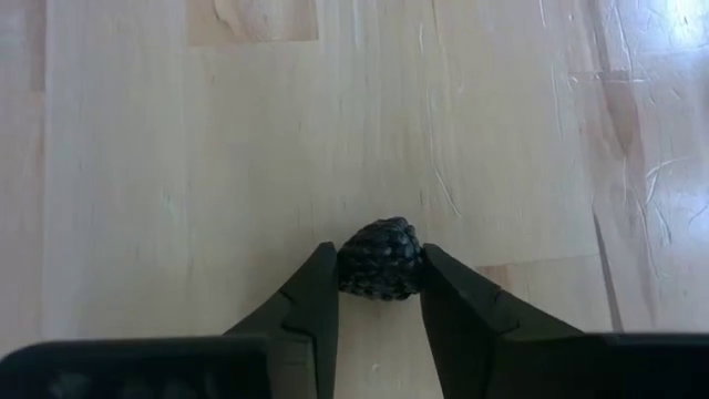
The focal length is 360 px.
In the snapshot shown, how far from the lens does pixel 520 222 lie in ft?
0.387

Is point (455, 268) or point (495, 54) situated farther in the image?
point (495, 54)

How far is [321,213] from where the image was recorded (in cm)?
11.3

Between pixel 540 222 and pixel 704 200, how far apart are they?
60 millimetres

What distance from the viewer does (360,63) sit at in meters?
0.121

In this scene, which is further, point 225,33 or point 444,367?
point 225,33

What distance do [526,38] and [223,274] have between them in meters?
0.130

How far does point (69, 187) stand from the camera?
10.8 centimetres

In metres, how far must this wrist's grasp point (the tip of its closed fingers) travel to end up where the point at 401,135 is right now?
0.040

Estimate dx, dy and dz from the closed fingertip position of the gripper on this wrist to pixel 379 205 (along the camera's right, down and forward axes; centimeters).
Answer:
(-0.2, -1.6, 0.6)

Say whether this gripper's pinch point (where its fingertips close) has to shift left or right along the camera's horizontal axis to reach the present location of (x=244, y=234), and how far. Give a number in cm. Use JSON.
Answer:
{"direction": "left", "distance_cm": 4.4}

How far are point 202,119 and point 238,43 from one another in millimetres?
28

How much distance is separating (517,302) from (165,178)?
102 millimetres

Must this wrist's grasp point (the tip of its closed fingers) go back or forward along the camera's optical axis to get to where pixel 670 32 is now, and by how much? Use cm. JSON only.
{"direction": "forward", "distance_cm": 2.1}

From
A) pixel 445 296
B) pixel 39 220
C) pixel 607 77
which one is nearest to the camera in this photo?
pixel 445 296

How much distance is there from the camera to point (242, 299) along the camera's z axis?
0.108 metres

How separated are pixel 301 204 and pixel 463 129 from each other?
59mm

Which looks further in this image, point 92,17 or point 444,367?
point 92,17

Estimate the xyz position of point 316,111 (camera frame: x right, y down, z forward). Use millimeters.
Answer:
(-11, -28, 117)

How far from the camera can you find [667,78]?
0.128 metres

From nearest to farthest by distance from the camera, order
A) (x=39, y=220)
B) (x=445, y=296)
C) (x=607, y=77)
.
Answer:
(x=445, y=296) → (x=39, y=220) → (x=607, y=77)

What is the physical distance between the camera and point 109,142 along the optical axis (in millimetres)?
111

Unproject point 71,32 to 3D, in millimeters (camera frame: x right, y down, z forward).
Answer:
(-90, -53, 114)

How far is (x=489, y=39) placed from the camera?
0.411 feet

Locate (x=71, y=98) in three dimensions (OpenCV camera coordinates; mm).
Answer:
(-88, -31, 112)

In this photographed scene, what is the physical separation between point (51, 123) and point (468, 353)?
0.133 m

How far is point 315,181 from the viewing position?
115 millimetres
